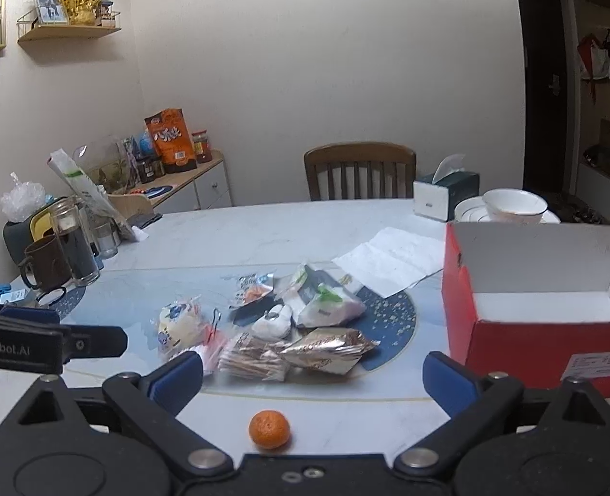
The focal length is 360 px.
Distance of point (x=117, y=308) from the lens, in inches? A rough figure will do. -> roughly 22 in
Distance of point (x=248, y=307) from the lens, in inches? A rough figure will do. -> roughly 20 in
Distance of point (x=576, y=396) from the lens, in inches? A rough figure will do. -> roughly 3 in
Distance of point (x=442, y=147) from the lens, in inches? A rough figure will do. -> roughly 53 in
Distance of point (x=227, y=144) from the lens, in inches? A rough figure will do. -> roughly 59 in
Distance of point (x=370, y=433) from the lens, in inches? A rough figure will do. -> roughly 12 in
